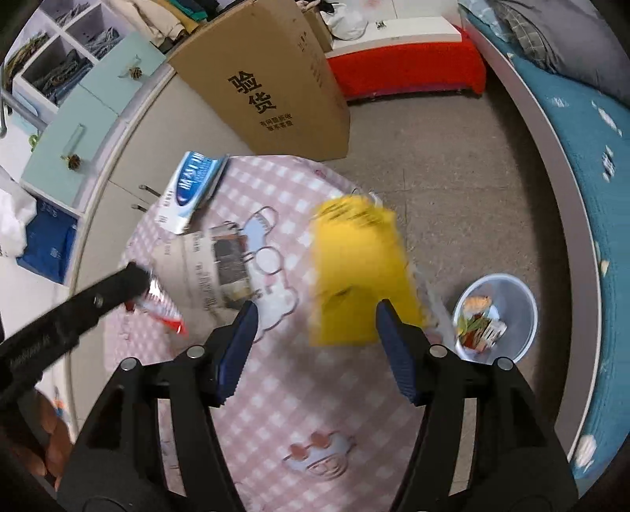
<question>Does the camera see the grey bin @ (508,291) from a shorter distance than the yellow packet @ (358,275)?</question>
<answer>Nope</answer>
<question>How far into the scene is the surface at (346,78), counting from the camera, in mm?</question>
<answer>1006</answer>
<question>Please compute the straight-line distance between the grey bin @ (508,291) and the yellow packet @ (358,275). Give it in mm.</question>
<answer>638</answer>
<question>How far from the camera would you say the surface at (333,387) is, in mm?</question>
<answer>157</answer>
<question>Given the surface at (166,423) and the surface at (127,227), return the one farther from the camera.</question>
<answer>surface at (127,227)</answer>
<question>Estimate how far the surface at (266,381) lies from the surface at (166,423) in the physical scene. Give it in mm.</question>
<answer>195</answer>
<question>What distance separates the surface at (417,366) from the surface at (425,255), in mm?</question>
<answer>841</answer>
